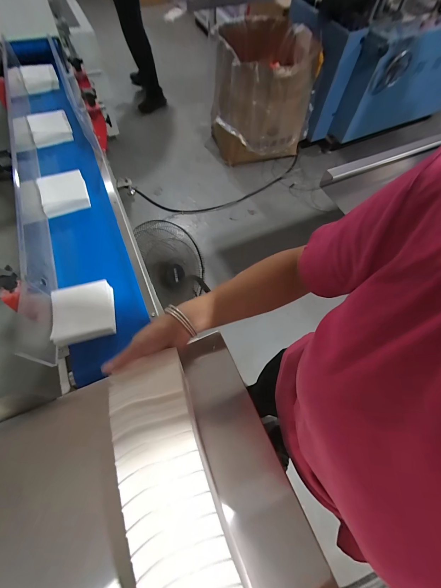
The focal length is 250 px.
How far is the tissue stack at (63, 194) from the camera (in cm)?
62.5
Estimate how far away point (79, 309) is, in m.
0.46
